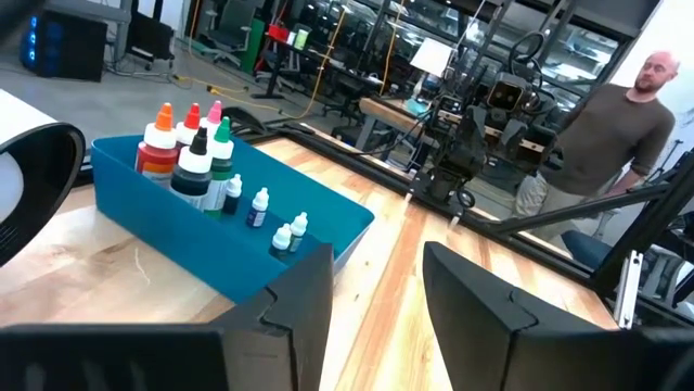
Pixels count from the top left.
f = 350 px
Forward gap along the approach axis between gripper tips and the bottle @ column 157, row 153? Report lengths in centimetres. about 22.4 centimetres
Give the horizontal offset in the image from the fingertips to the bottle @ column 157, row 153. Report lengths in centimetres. left 19.0 centimetres
